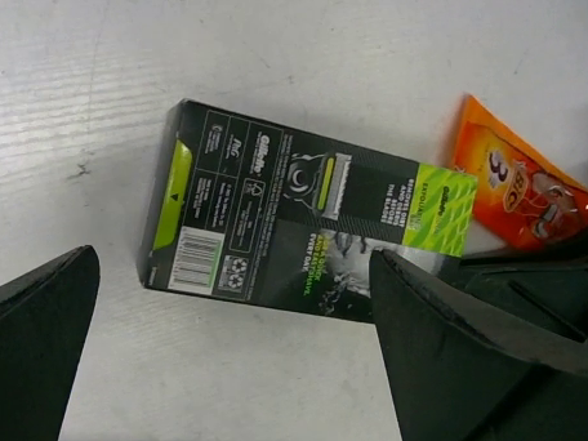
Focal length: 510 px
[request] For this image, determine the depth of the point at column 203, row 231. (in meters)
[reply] Its depth is about 0.178 meters.
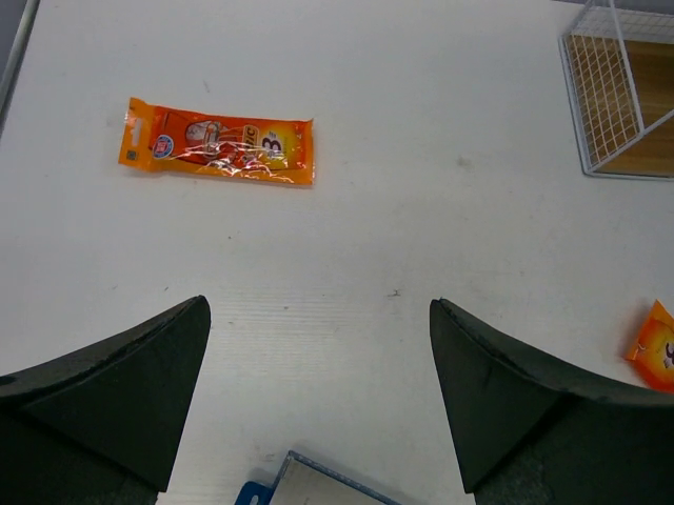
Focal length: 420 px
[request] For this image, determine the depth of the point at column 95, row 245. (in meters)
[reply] Its depth is about 0.388 meters.
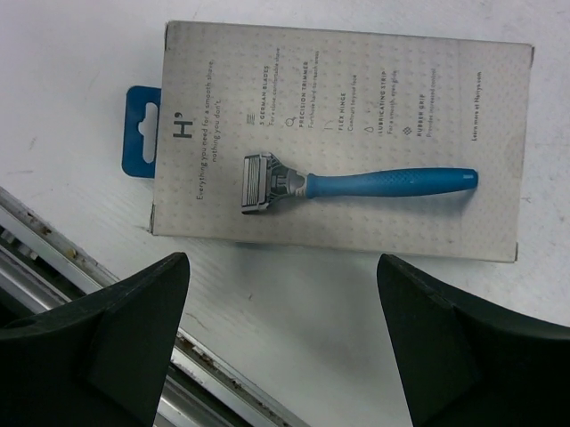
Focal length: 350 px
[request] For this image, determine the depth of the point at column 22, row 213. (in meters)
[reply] Its depth is about 0.219 meters.
